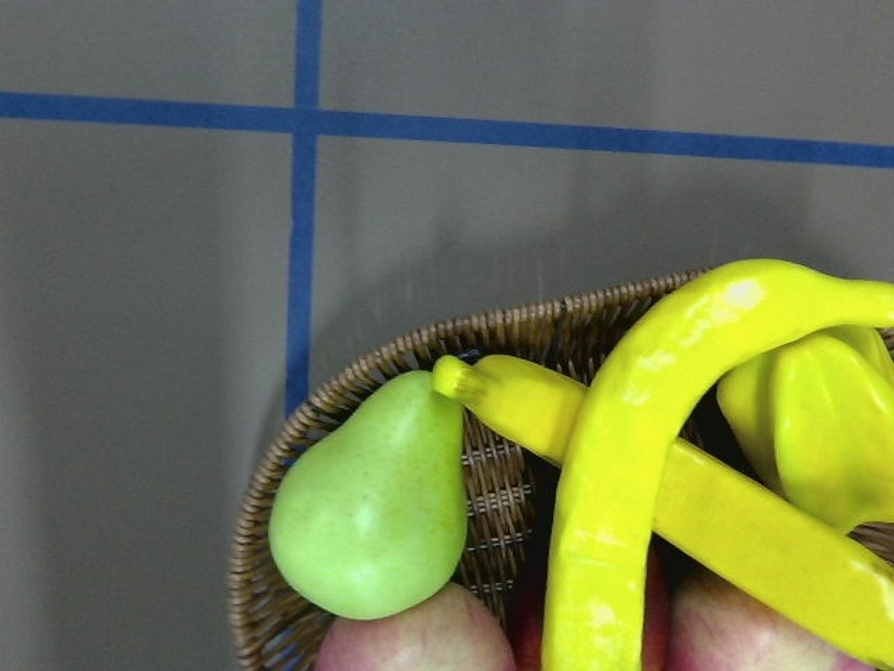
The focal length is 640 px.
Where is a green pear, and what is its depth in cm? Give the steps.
Position in the image: (368, 516)
Edge pixels: (295, 588), (461, 442)
Apparent size = √((461 − 295)² + (588 − 442)²) = 221 px
Physical size ≈ 7.2 cm
Distance from the camera = focal length × physical size ÷ apparent size = 640 × 7.2 ÷ 221 = 20.9 cm
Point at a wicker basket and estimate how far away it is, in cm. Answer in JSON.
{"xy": [566, 334], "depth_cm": 23.6}
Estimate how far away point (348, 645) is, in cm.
21.8
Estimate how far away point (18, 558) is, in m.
0.26
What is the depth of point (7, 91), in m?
0.23
